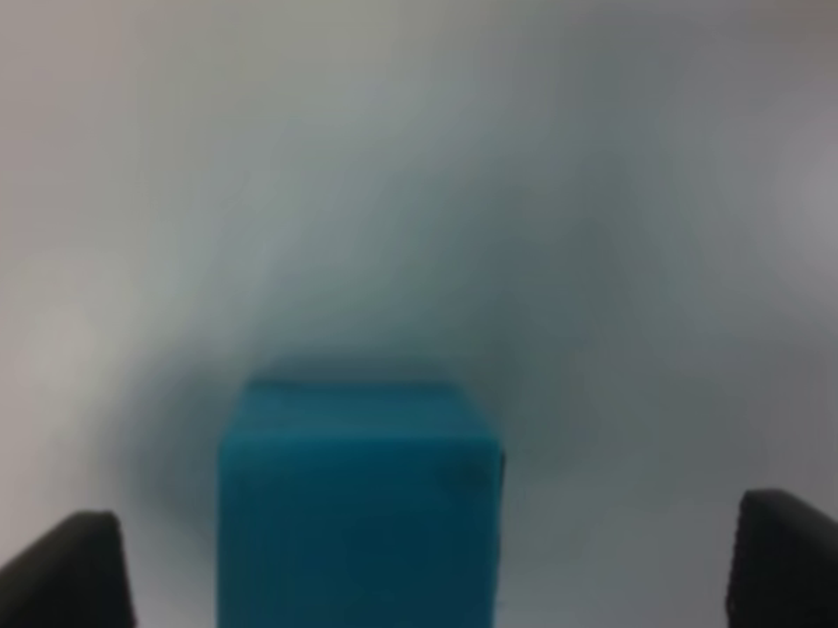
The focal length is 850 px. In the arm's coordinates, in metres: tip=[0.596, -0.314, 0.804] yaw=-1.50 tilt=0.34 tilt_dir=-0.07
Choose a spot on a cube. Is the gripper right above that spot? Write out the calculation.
Cube: pixel (356, 530)
Where the gripper would land: (411, 540)
Offset right in the image: about -0.008 m
Offset up in the image: about 0.003 m
Image right, in the arm's axes = (cos(yaw), sin(yaw)) = (cos(-1.50), sin(-1.50)) = (0.071, -0.997)
Image up, in the arm's axes = (-sin(yaw), cos(yaw)) = (0.997, 0.071)
Move = offset right * image right + offset up * image up = -0.008 * (0.071, -0.997) + 0.003 * (0.997, 0.071) = (0.002, 0.008) m
New position = tip + move = (0.596, -0.314) + (0.002, 0.008) = (0.598, -0.306) m
Length of the move = sqrt(0.002^2 + 0.008^2) = 0.008 m
Lined up (within 0.02 m)? 0.008 < 0.02, so yes
